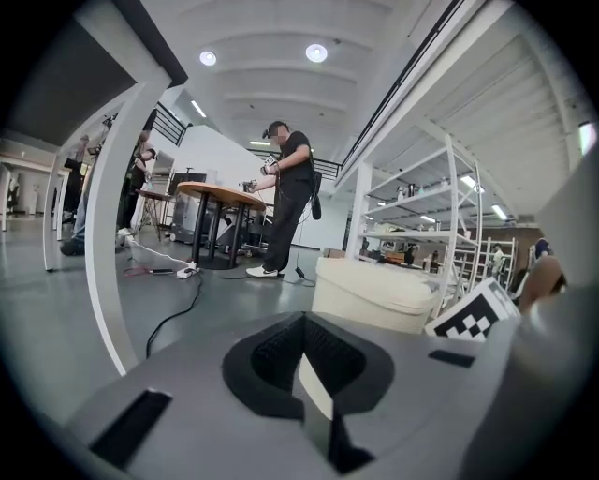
Pixel (252, 284) further away than the bin seen at (374, 296)?
Yes.
What's the distance to pixel (253, 257) from the camera position? (in m)
2.14 m.
Give me the depth of pixel (185, 167). (in m)
3.30 m.
